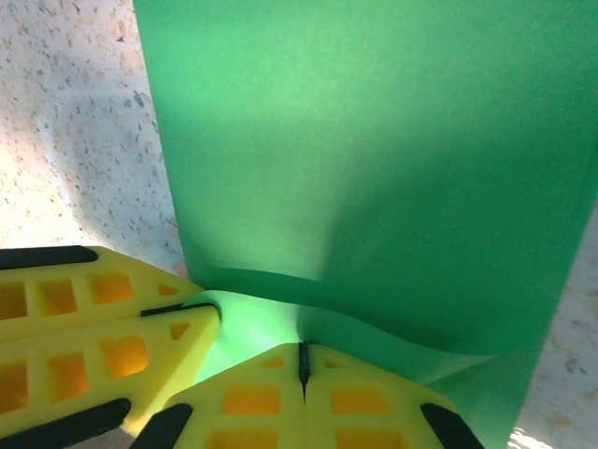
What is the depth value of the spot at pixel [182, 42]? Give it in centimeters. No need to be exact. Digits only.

9

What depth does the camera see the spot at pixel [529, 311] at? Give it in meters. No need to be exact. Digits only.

0.06

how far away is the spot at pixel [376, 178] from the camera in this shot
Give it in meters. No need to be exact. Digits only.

0.07

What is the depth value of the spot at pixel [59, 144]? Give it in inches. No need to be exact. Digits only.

6

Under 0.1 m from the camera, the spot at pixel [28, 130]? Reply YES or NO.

NO

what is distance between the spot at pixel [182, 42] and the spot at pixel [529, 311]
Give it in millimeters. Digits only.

93

